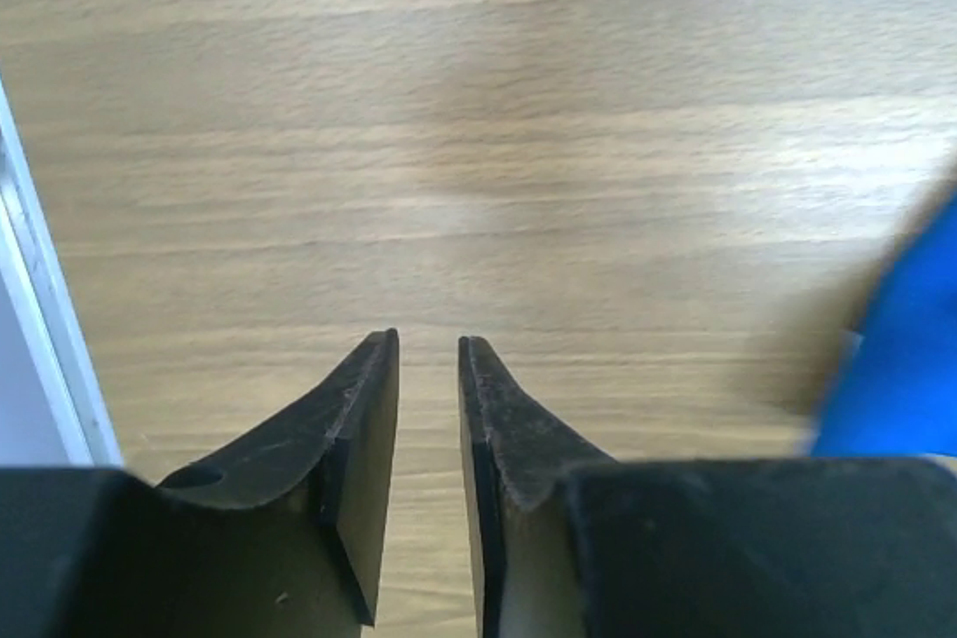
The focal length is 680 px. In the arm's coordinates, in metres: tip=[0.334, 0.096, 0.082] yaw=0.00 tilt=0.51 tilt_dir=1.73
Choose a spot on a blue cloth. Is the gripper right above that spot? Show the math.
Blue cloth: at (923, 384)
Spot straight below the gripper: (453, 241)
Offset right in the picture ≈ 0.150 m
Offset up in the picture ≈ -0.045 m
Picture right, in the arm's axes = (cos(yaw), sin(yaw)) = (cos(0.00), sin(0.00)) = (1.000, 0.000)
Picture up, in the arm's axes = (-sin(yaw), cos(yaw)) = (0.000, 1.000)
Move = offset right × picture right + offset up × picture up = 0.150 × (1.000, 0.000) + (-0.045) × (0.000, 1.000) = (0.150, -0.045) m
Target = tip + move = (0.334, 0.096) + (0.150, -0.045) = (0.484, 0.051) m
Length of the move = √(0.150² + (-0.045)²) = 0.157 m
Lined up (within 0.02 m)? 0.157 ≥ 0.02, so no
